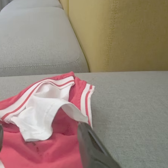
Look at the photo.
(1) Guess how far the yellow backrest located at (145, 13) is from the lens.
Solution: 20.1 inches
(2) Which has the lower depth value, point (146, 138) or point (73, 51)?
Solution: point (146, 138)
(3) Point (13, 8) and point (21, 88): which is further from the camera?
Solution: point (13, 8)
(4) does point (123, 108) sit further than 24 inches away from the lens
Solution: no
